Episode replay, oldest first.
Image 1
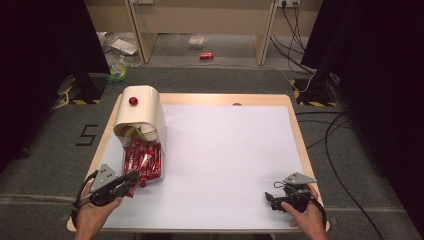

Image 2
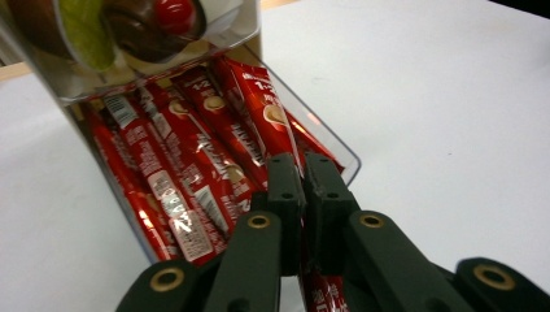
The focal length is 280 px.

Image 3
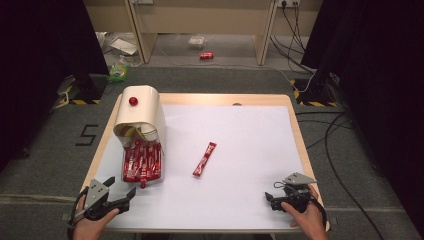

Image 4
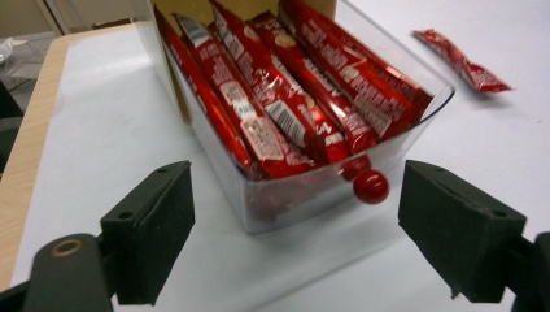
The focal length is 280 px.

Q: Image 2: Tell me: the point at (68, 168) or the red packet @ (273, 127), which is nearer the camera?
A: the red packet @ (273, 127)
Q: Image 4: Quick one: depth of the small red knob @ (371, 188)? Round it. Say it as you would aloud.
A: five inches
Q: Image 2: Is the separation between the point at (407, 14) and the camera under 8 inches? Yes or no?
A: no
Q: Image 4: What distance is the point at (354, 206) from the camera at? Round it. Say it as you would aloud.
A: seven inches
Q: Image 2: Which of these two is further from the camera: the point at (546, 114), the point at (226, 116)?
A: the point at (546, 114)
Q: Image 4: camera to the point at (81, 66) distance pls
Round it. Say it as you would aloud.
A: twelve inches
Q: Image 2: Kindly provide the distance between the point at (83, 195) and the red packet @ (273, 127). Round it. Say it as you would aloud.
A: seven inches
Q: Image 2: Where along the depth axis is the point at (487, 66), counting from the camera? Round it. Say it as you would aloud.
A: thirteen inches
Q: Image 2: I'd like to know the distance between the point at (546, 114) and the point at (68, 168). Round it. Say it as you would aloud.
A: eighteen inches
